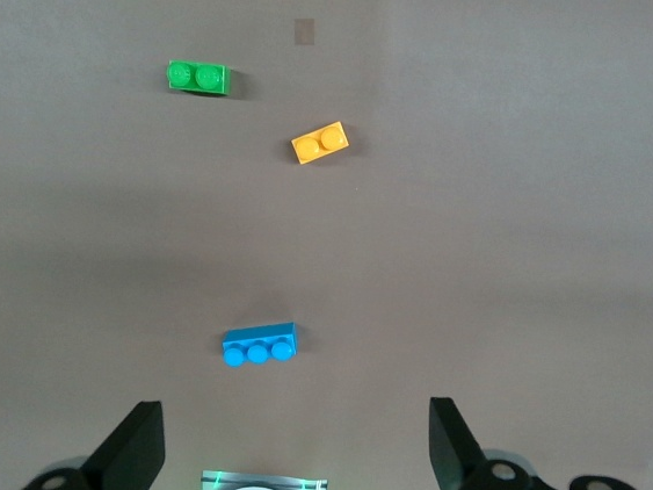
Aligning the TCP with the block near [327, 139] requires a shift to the right.
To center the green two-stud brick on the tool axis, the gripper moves 145 millimeters left and 212 millimeters up.
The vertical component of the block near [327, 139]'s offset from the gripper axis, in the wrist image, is 143 millimeters up.
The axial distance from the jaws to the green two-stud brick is 356 millimeters.
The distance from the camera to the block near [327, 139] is 525 millimeters.
